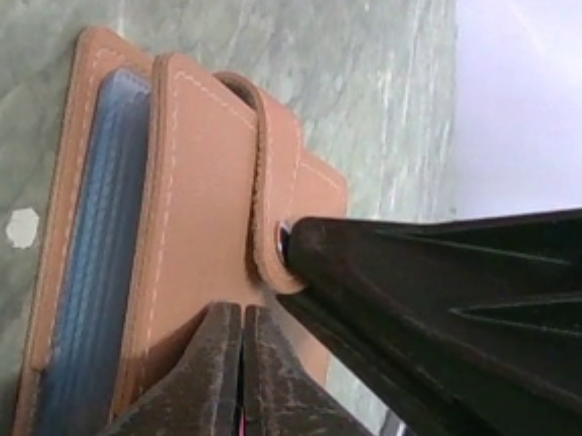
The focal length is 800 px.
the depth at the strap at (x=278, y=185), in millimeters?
about 166 mm
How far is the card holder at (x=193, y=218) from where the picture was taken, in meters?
about 0.135 m
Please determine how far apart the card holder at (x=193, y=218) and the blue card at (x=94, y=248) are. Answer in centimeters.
about 1.7 cm
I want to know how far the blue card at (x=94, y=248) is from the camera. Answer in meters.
about 0.130 m
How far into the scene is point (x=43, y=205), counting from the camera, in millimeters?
about 126 mm
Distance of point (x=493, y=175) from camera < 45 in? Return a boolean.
true
